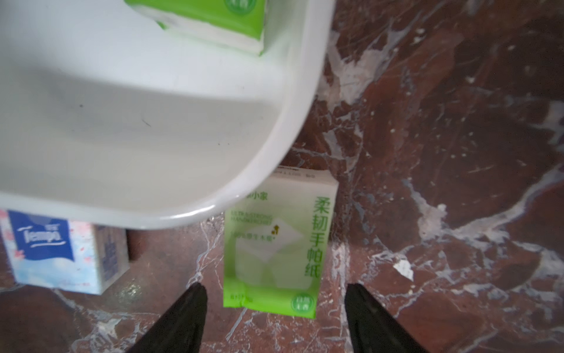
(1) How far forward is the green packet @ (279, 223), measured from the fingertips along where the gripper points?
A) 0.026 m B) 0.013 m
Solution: B) 0.013 m
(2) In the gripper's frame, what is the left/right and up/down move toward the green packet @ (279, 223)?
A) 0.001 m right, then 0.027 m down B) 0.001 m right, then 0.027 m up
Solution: B) 0.001 m right, then 0.027 m up
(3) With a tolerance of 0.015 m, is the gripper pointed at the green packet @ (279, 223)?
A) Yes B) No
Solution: B) No
